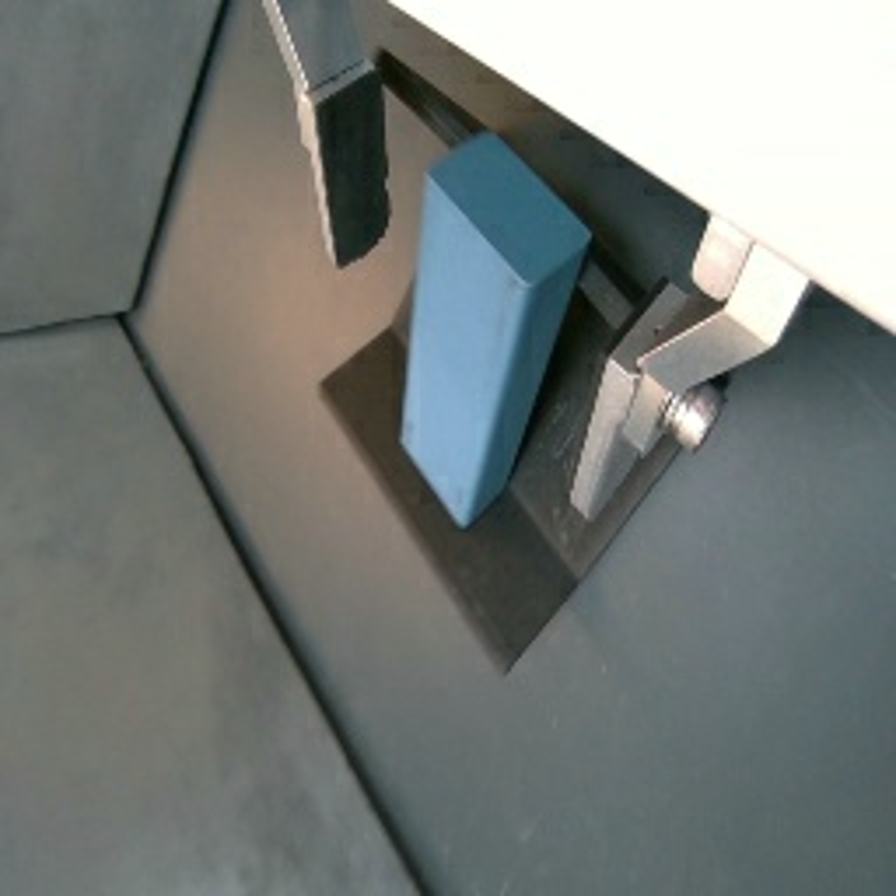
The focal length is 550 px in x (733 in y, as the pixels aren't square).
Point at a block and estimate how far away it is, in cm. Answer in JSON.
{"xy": [502, 257], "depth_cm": 13.5}
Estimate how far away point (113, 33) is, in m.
0.301
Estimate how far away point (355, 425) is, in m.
0.231
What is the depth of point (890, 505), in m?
0.165
